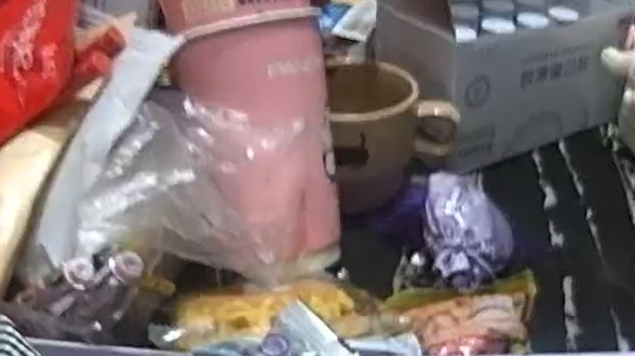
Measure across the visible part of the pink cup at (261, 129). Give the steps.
Real size ≈ 12.4 cm
Endpoints: (241, 22), (290, 274)
Size in the image = √((290 − 241)² + (274 − 22)²) = 257 px
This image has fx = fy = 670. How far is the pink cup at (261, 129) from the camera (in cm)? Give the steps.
Depth = focal length × real size ÷ size in the image = 670 × 12.4 ÷ 257 = 32.3 cm
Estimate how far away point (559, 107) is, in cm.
45.6
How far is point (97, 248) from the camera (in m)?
0.290
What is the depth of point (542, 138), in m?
0.466
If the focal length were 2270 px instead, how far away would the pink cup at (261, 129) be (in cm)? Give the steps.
Depth = focal length × real size ÷ size in the image = 2270 × 12.4 ÷ 257 = 109.5 cm
